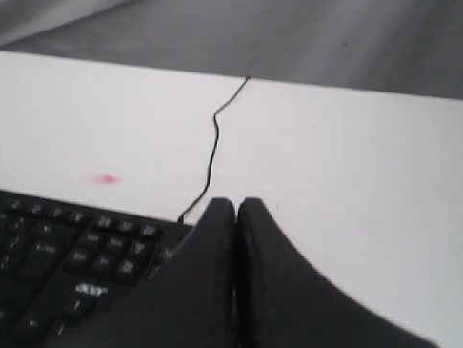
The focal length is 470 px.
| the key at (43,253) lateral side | Left. |
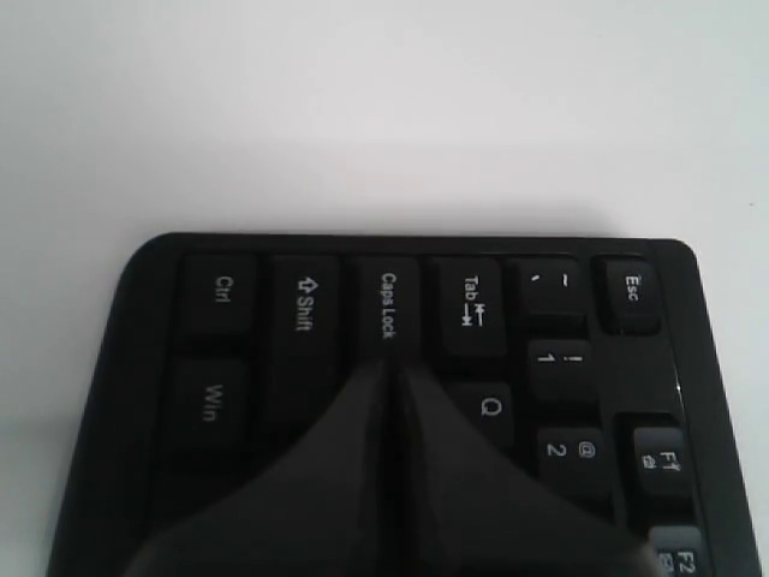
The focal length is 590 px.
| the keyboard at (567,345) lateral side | Right. |
